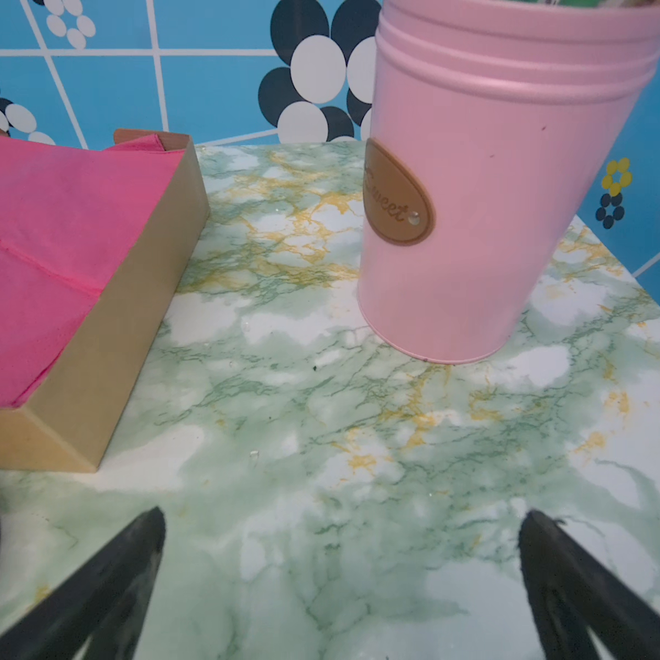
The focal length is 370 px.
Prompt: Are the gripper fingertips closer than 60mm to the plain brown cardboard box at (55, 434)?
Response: No.

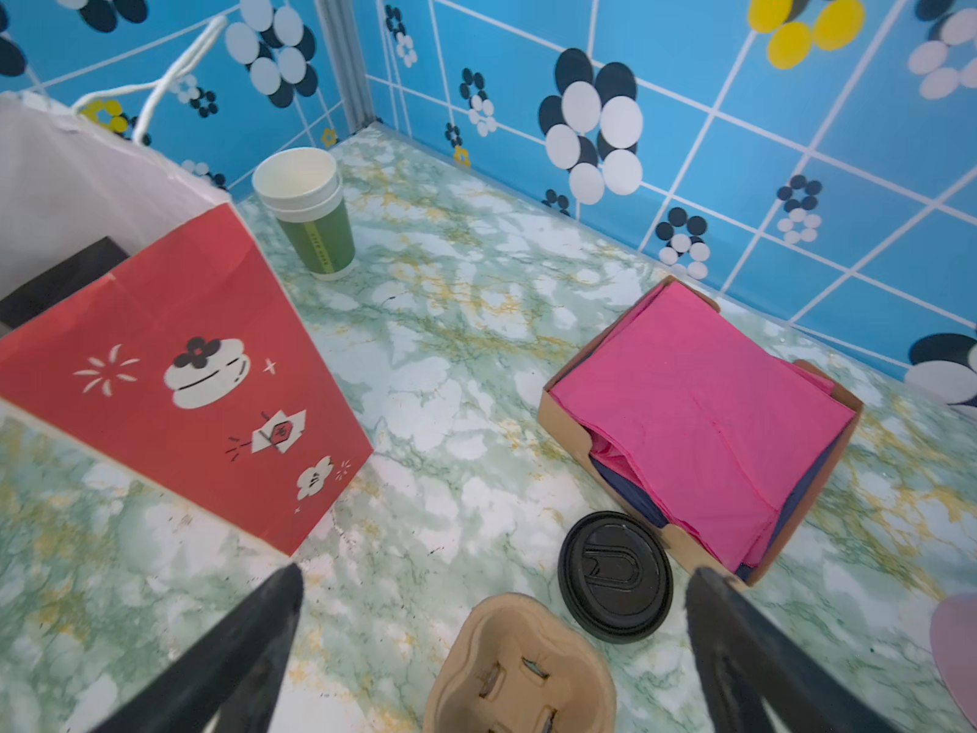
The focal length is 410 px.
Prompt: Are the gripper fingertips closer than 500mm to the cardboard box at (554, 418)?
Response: Yes.

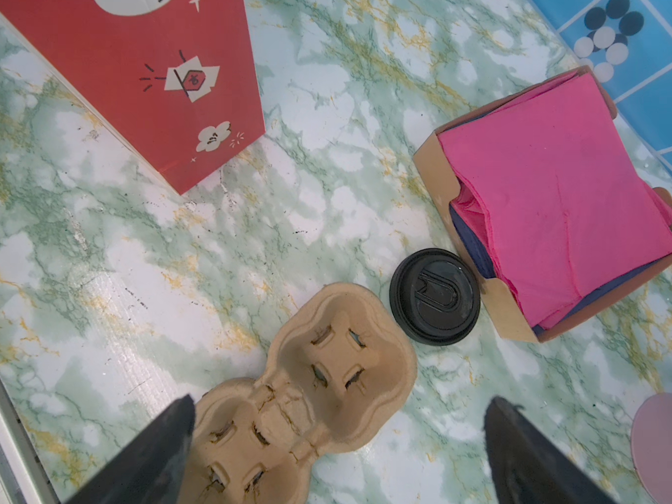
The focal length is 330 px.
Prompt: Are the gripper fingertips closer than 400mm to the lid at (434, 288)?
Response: Yes.

